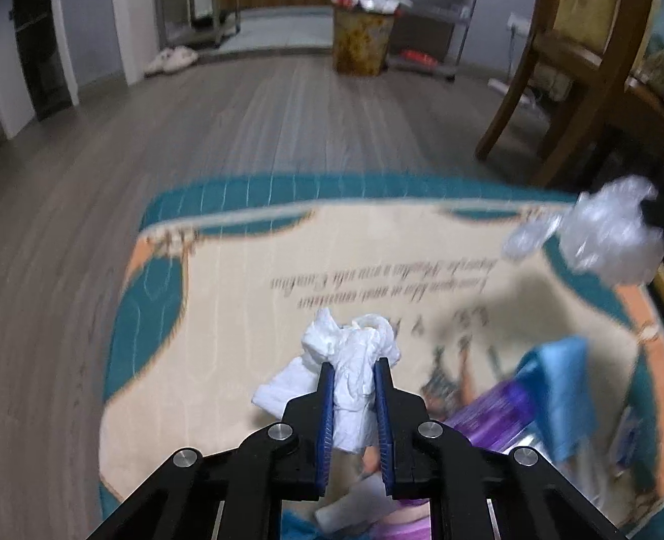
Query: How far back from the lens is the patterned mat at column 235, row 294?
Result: 19.6 centimetres
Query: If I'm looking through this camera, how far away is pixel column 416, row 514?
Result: 11.9 centimetres
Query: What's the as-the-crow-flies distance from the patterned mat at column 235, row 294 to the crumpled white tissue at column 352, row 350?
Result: 10.6 centimetres
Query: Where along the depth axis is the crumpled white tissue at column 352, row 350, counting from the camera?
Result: 11.8 centimetres
